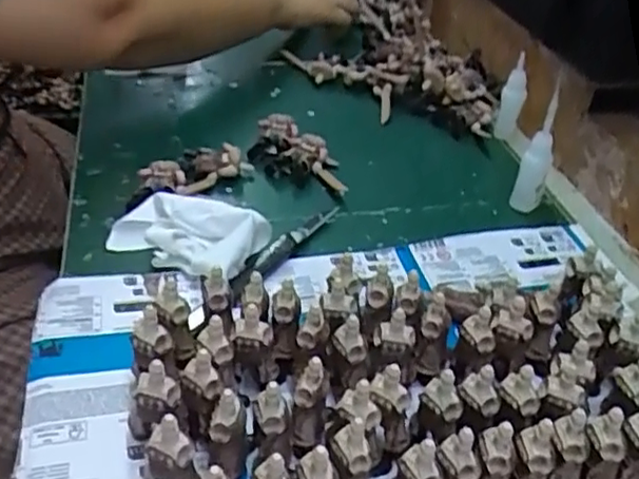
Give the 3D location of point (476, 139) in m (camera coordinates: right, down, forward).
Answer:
(0.152, -0.097, 0.660)

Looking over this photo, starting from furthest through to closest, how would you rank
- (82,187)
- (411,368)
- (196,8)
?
(196,8) > (82,187) > (411,368)

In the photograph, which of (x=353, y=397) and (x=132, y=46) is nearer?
(x=353, y=397)

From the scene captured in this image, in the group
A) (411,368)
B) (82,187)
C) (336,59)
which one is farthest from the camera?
(336,59)

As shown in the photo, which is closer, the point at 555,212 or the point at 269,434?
the point at 269,434

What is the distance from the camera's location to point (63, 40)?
0.56m

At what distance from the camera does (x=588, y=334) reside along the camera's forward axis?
0.40 metres

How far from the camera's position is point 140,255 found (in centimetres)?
48.3

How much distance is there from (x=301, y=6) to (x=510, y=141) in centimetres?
28.8

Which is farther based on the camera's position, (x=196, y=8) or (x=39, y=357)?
(x=196, y=8)

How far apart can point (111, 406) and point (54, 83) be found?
0.81 m

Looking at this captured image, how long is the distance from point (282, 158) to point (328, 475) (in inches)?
13.05

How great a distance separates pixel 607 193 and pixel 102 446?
429 mm

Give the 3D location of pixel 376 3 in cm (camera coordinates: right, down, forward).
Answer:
(7.3, -30.0, 86.6)

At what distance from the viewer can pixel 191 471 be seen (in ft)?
1.04

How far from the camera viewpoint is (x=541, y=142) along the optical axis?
540mm

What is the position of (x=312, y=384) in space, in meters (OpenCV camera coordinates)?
(-0.003, 0.074, 0.345)

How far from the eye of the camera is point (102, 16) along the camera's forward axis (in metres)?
0.56

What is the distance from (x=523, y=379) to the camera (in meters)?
0.35

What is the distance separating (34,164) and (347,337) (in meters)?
0.51

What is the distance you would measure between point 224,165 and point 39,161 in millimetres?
307

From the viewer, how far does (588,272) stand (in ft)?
1.44

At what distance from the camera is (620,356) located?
1.292 ft
